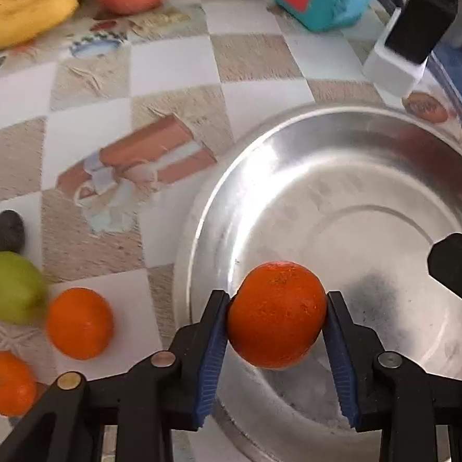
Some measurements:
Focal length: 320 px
(1) Assuming x increases rightward, does the steel bowl at pixel (371, 160) have a larger x-coordinate than the image's centre pixel?
Solution: yes
(2) To hold on to the part of the steel bowl at pixel (371, 160) with a single half-width crop, which side should I cut away, left or right?
Solution: left
